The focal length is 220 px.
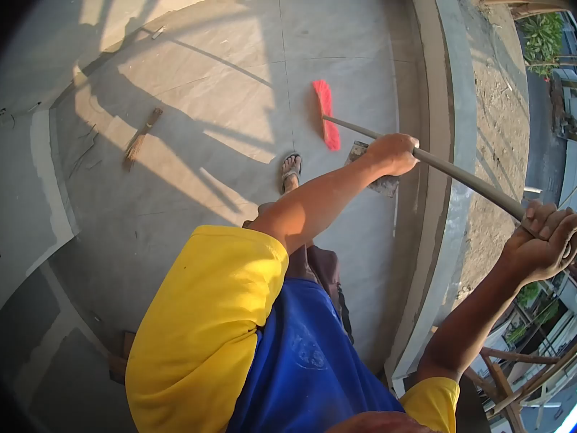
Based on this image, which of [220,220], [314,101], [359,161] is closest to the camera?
[359,161]

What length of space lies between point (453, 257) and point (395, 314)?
810 millimetres

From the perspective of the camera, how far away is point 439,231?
978mm

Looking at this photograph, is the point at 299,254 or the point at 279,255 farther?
the point at 299,254

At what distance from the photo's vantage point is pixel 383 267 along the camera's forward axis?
1422 mm

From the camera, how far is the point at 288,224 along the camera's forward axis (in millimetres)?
304

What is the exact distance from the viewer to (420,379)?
257 mm

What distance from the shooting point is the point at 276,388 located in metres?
0.139

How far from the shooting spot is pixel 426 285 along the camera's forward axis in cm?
110.8

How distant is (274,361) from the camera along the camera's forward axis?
16.2cm

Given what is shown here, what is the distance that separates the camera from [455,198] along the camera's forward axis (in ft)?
2.770

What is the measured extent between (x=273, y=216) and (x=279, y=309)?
0.403 feet

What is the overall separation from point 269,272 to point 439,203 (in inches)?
44.03

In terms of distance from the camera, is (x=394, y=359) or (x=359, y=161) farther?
(x=394, y=359)

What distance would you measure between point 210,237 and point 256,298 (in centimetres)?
8.7

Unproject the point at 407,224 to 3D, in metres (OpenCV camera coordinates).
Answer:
(0.754, 0.052, 1.271)

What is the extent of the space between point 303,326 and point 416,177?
4.181 ft

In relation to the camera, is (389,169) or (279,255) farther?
(389,169)

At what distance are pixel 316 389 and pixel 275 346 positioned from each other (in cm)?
5.8

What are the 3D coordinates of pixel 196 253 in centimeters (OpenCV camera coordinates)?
(-9.5, 3.8, 21.3)

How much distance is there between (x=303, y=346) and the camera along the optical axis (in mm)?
202

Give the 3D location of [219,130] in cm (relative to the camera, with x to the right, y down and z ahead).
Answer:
(-40.6, -49.5, 117.1)

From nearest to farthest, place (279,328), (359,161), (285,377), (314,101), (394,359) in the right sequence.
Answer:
(285,377), (279,328), (359,161), (314,101), (394,359)
